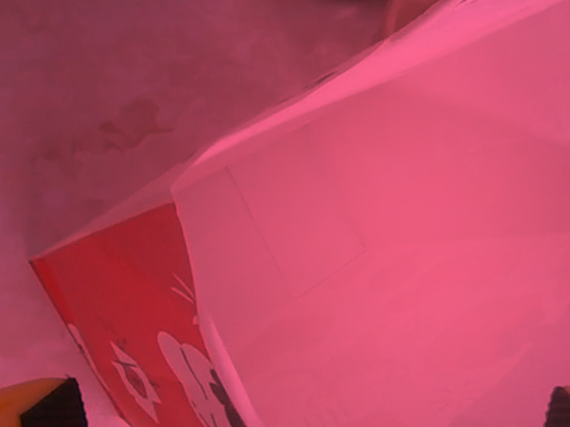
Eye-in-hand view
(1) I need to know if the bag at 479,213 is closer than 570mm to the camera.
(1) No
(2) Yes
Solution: 2
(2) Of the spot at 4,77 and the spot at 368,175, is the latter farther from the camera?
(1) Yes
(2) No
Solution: 1
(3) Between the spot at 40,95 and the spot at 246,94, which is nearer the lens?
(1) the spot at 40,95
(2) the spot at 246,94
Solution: 1
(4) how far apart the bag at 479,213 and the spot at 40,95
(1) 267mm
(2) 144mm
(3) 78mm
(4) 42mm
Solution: 1
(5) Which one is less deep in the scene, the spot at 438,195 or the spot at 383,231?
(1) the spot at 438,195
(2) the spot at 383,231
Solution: 1
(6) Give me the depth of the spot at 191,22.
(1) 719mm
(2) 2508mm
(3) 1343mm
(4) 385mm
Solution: 4
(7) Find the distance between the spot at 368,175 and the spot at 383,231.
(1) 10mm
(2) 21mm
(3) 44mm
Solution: 3
